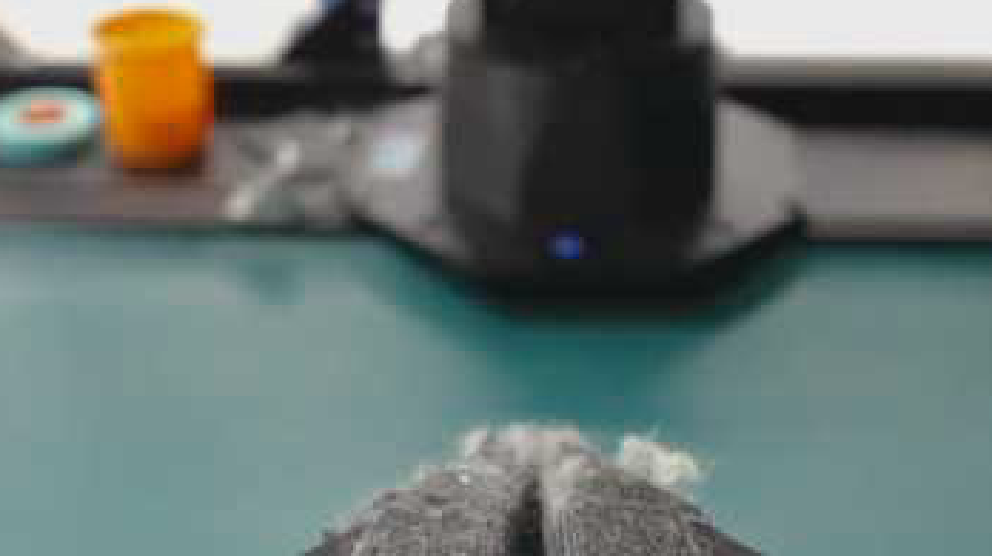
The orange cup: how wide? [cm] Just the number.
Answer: 6
